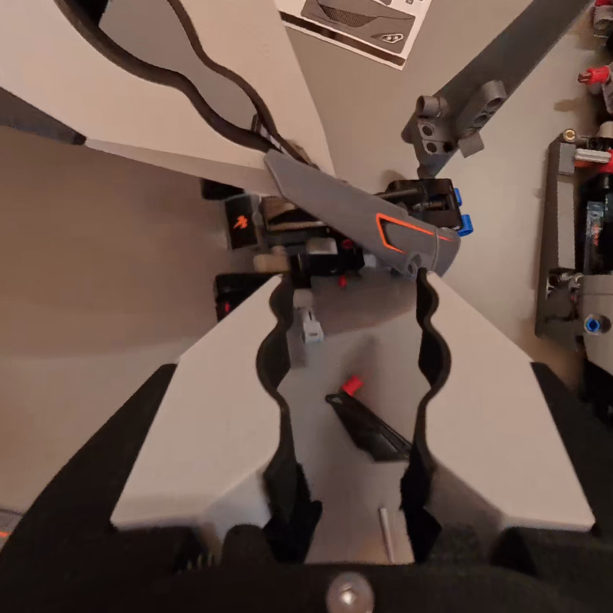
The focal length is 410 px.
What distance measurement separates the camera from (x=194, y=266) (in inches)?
8.17

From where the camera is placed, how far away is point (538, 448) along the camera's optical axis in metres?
0.07

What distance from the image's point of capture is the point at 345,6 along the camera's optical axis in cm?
21.8

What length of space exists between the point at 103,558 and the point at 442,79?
0.23 m

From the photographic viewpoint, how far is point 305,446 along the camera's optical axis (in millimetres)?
191

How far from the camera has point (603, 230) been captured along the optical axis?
0.588ft

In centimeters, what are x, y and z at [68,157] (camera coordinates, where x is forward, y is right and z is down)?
(22.0, -11.5, -7.4)

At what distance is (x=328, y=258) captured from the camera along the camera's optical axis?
0.555 feet

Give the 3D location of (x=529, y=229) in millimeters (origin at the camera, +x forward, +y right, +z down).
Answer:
(194, 113, -39)

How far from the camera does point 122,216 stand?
8.43 inches

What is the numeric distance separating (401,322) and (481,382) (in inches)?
4.41

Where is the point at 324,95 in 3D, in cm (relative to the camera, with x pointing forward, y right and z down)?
(21.3, 1.2, -10.8)

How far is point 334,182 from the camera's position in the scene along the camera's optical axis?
0.413 feet

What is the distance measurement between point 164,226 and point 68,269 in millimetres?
49

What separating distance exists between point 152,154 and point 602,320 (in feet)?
0.54

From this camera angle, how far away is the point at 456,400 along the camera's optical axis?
0.259ft
